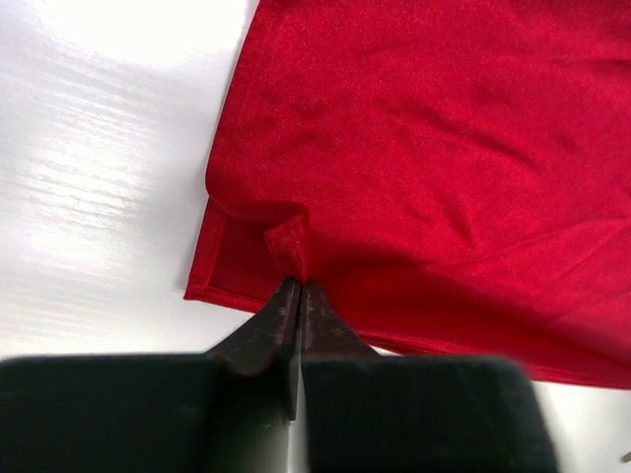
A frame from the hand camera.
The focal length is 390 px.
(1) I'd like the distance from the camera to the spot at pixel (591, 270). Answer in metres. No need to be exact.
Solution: 0.26
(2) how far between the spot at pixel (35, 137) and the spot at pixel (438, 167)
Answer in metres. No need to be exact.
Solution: 0.18
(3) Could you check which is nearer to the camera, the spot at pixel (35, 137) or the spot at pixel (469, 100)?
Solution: spot at pixel (35, 137)
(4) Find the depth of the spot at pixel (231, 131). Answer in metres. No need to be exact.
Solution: 0.17
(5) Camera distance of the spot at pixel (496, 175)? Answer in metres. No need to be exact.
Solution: 0.21
